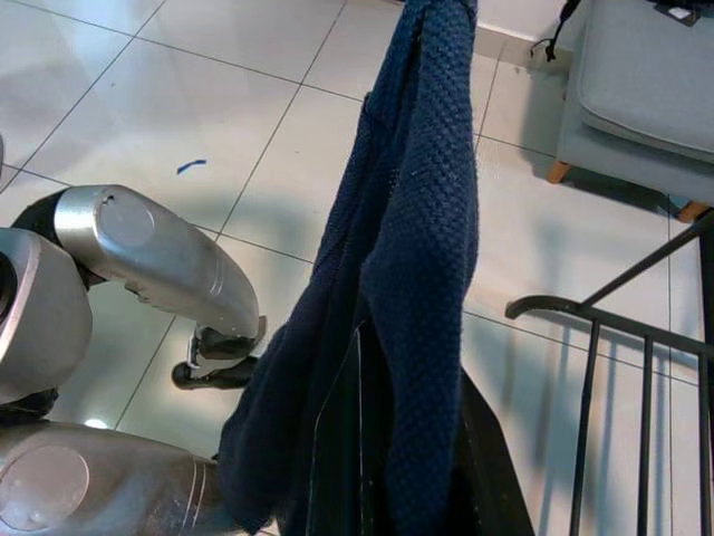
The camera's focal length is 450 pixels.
The spot at (172, 160) appears at a camera distance of 106 cm.
Looking at the spot at (375, 344) and the spot at (645, 111), the camera sits closer to the spot at (375, 344).
The spot at (423, 237) appears at a camera distance of 6 cm.
The z-distance from the camera to the spot at (395, 258) is 6 cm.
